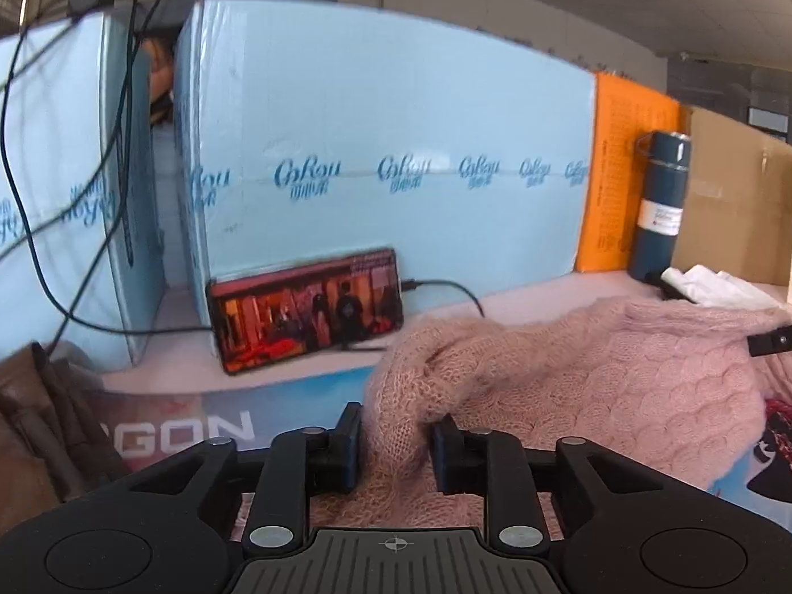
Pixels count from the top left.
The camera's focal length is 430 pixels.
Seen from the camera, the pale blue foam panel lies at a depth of 0.317 metres.
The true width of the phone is 0.069 metres.
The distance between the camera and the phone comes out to 0.322 metres.
